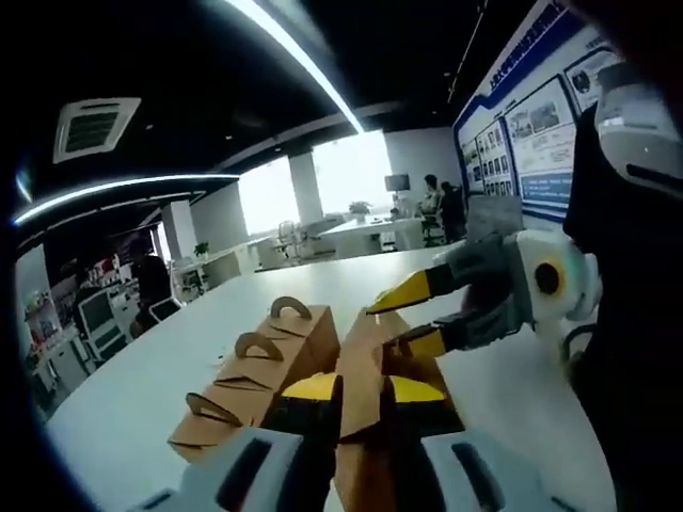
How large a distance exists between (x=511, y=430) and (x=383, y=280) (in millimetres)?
537

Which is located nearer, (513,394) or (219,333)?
(513,394)

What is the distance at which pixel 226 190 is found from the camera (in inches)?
172.95

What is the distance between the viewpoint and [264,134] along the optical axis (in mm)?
3162

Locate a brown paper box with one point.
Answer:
[428, 376]

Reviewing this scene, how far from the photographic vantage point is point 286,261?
14.848 ft

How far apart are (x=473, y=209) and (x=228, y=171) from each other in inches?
192.22

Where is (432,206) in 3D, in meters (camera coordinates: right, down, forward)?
(1.141, -1.063, 3.235)

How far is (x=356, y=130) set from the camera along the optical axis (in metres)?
3.633

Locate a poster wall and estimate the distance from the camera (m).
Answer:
(523, 128), 1.233 m

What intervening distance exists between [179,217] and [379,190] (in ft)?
15.837

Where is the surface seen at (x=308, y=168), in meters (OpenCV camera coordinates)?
(-1.036, -2.235, 4.235)

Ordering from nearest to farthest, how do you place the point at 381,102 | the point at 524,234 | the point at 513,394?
the point at 524,234
the point at 513,394
the point at 381,102

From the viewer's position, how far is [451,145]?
367.8 centimetres

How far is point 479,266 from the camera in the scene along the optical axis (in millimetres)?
162

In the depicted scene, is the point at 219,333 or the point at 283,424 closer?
the point at 283,424

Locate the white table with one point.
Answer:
[160,373]

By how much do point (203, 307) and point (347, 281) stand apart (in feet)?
1.904

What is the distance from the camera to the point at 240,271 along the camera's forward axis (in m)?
3.600

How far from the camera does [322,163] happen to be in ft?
13.720
